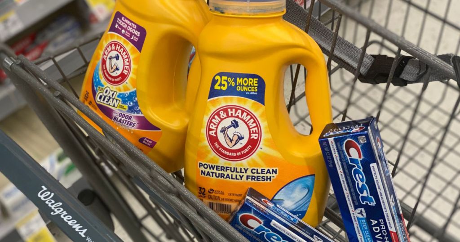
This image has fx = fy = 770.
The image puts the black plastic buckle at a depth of 33.8 inches.
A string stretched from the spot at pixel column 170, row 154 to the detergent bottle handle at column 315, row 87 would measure 7.9 inches.
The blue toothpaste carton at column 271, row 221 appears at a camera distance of 32.2 inches.
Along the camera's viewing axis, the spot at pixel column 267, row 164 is 33.1 inches out.
